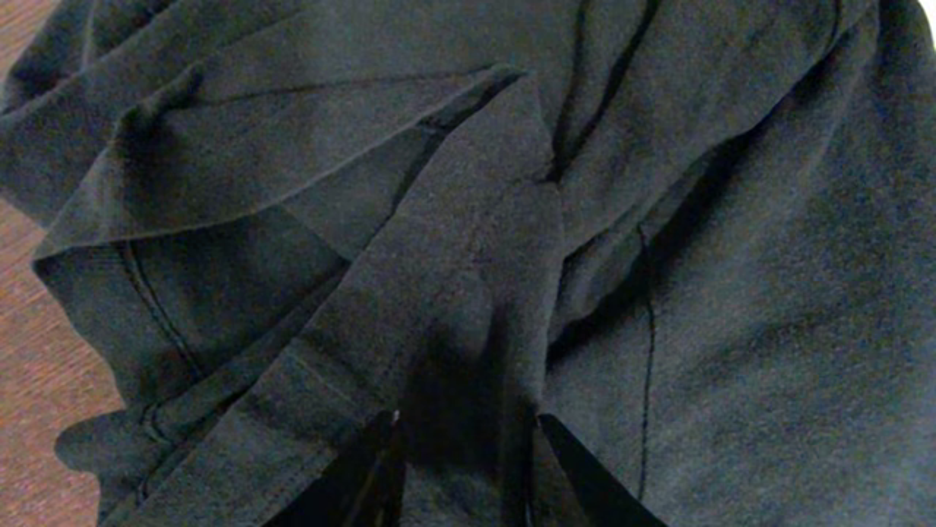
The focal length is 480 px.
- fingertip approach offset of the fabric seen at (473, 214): 3 cm.
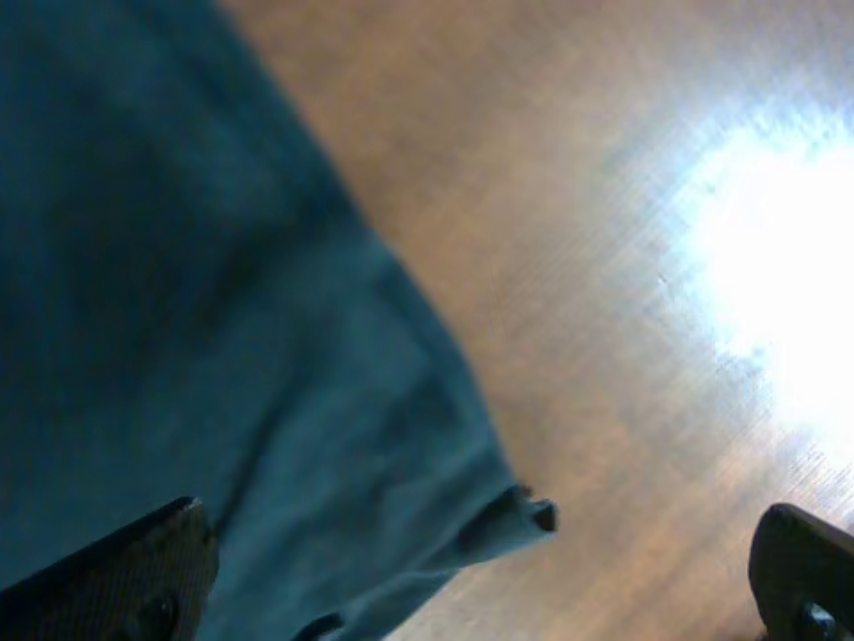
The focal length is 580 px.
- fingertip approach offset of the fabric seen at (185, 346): 10 cm.
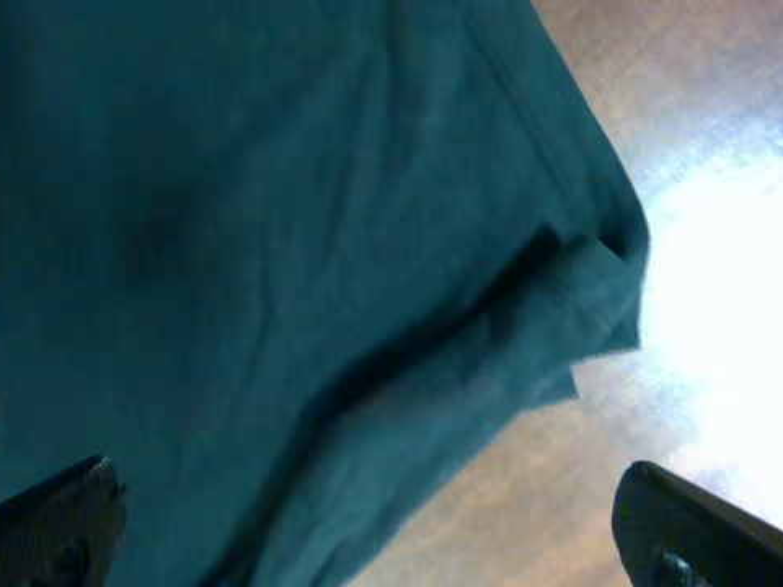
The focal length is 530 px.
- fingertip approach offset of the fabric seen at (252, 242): 15 cm.
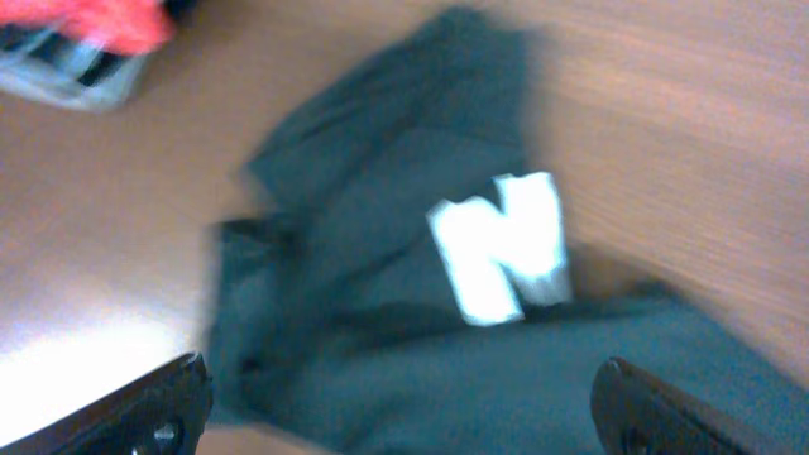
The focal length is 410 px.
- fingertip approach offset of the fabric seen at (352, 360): 12 cm.
